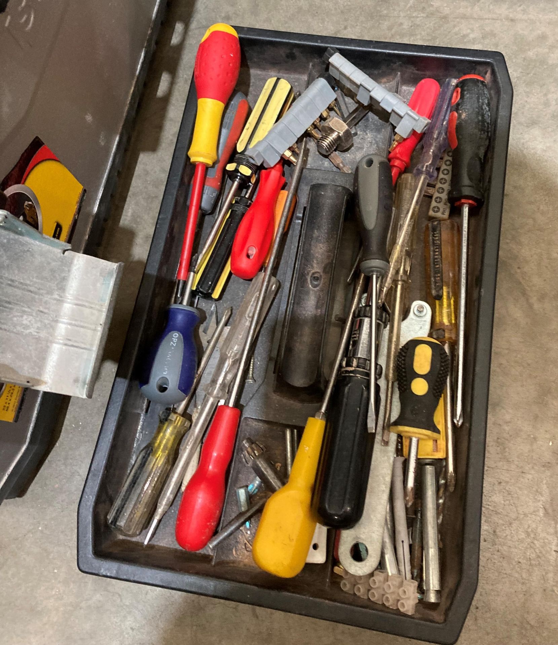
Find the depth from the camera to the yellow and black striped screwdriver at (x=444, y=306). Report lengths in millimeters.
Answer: 503
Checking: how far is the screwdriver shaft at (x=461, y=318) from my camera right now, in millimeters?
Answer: 489
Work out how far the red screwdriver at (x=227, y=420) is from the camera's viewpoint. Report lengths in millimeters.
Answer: 473
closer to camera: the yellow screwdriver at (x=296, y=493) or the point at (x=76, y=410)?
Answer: yellow screwdriver at (x=296, y=493)
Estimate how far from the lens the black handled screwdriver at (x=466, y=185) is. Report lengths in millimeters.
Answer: 501
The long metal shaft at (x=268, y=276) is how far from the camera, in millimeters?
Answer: 502
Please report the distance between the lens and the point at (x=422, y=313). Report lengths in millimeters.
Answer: 499
